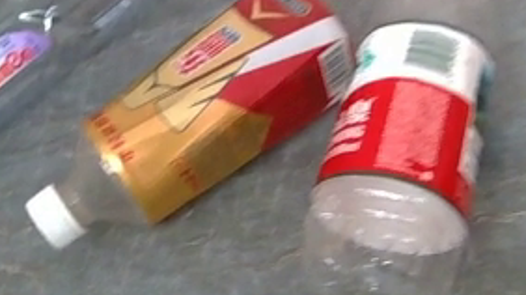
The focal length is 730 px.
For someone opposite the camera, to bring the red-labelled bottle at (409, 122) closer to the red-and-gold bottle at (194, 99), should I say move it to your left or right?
Right.
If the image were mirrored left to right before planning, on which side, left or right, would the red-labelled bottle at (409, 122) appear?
Left.
